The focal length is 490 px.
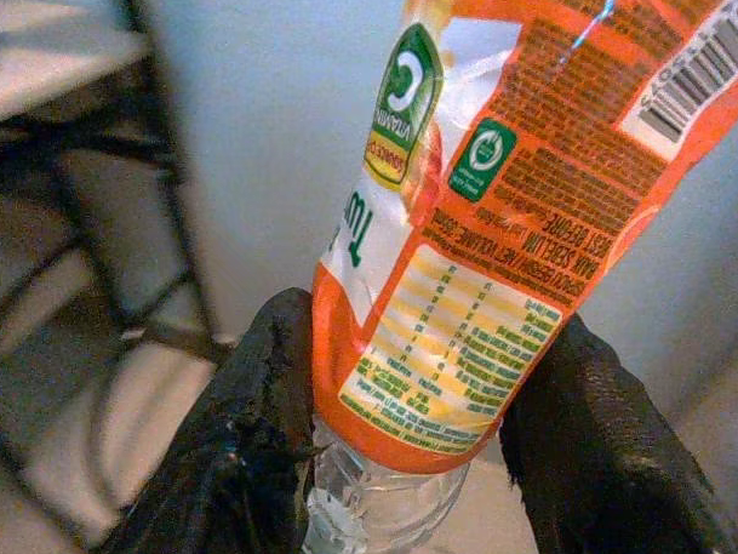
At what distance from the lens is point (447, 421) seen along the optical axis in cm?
7.2

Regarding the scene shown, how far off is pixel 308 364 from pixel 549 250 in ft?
0.125

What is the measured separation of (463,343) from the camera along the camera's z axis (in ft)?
0.215

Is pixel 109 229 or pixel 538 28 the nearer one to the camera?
pixel 538 28

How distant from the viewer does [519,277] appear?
62 mm

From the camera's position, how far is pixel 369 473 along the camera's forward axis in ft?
0.265

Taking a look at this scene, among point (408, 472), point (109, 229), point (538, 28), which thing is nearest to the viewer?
point (538, 28)

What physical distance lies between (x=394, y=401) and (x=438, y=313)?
16 mm

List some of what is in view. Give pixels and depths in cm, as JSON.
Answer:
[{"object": "orange-label bottle", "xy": [492, 229], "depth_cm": 6.0}]

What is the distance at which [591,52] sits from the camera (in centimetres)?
5.4

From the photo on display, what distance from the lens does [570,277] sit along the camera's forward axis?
0.062 m

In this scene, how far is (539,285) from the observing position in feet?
0.204

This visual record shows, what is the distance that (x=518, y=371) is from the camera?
0.224 ft

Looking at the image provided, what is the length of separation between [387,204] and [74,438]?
0.972 metres

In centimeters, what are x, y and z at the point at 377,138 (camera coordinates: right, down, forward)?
(0.1, -1.9, 6.9)

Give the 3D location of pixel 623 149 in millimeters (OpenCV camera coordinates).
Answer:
(30, -15, 58)

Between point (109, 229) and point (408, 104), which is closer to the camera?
point (408, 104)

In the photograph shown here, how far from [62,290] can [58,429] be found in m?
0.245
